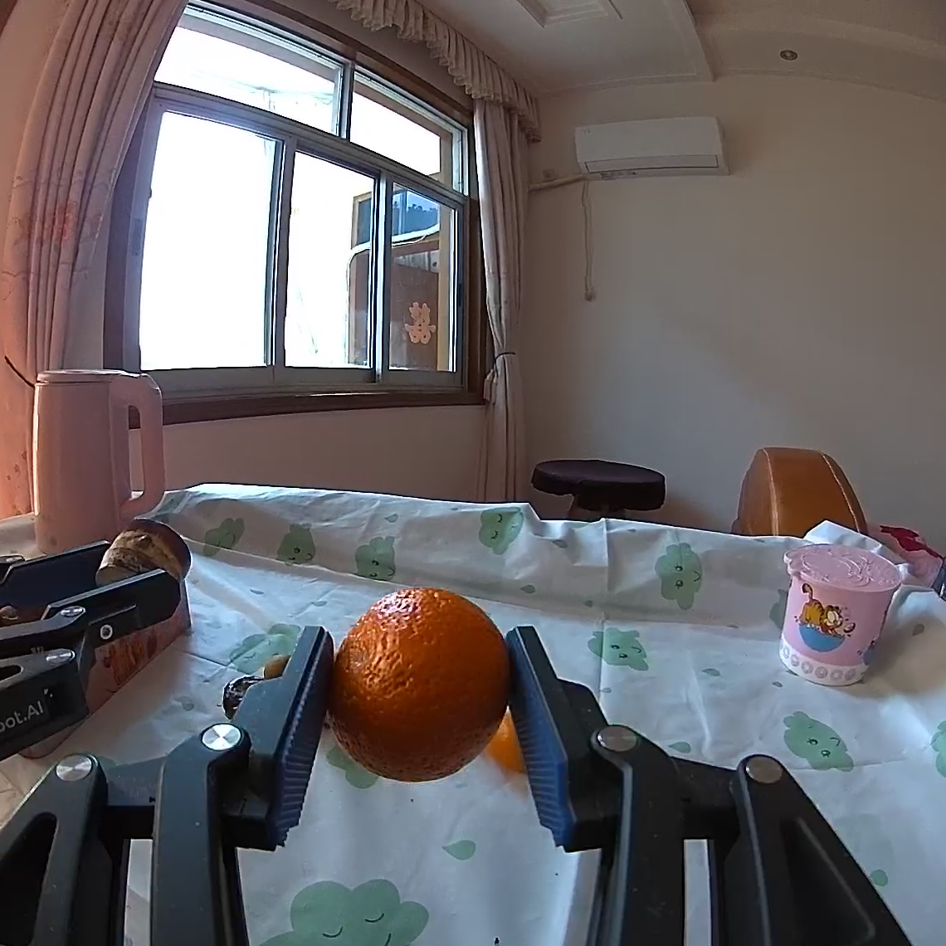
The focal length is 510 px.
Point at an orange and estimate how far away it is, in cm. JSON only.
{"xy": [419, 683], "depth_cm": 9.4}
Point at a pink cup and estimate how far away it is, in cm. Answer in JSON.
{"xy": [839, 601], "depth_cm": 25.4}
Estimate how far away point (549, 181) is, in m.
2.31
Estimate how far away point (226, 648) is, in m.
0.34
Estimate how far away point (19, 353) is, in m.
0.85
